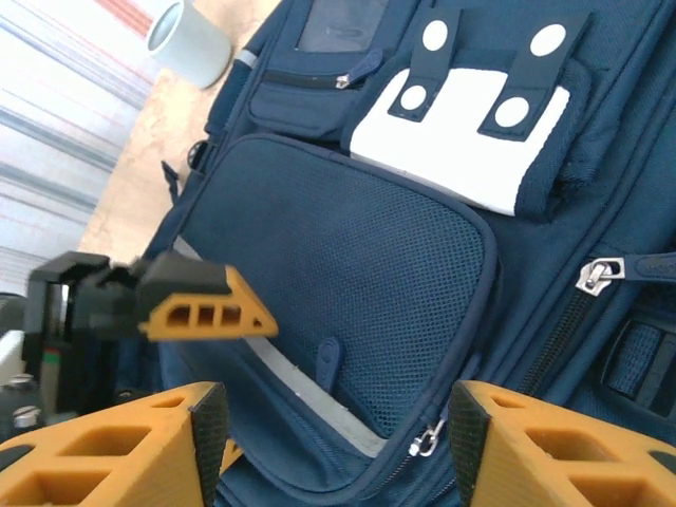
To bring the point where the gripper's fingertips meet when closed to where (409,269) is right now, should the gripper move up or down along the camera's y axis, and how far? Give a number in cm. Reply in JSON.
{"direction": "up", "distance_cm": 2.8}

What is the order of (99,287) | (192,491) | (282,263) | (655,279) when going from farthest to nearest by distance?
(282,263) → (99,287) → (655,279) → (192,491)

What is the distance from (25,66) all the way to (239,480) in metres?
0.666

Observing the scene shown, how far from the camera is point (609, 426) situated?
0.070m

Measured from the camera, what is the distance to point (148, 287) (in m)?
0.162

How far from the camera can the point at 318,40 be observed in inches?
11.61

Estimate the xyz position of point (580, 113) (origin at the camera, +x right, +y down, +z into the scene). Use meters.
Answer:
(0.090, -0.052, 0.153)

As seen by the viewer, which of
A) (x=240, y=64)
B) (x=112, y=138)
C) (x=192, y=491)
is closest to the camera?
(x=192, y=491)

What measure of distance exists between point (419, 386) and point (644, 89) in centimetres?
13.8

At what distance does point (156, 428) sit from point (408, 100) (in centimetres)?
19.0

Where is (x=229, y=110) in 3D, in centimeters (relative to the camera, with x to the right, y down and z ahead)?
(-9.5, -12.3, 35.5)

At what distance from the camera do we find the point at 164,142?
0.549m

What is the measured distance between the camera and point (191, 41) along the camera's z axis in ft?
1.512

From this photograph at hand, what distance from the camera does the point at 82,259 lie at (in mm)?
197

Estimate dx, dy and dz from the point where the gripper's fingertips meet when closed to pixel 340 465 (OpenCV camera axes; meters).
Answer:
(-0.001, 0.047, 0.067)

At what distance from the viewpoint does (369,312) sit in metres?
0.177

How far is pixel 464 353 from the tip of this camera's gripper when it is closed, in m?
0.072

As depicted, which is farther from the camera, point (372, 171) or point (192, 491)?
point (372, 171)

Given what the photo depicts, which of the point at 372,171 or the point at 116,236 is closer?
the point at 372,171

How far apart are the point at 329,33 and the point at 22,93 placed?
1.770ft

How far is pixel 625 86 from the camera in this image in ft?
0.486

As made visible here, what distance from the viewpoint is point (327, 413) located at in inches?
6.67

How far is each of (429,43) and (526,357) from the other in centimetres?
16.1

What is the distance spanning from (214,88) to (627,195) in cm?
47.7

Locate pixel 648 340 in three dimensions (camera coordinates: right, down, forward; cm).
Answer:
(10.0, 2.9, 13.3)

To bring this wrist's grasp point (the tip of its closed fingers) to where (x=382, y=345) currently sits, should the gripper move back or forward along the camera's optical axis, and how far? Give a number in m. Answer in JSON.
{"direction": "forward", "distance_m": 0.073}

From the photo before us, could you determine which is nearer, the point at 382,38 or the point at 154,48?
the point at 382,38
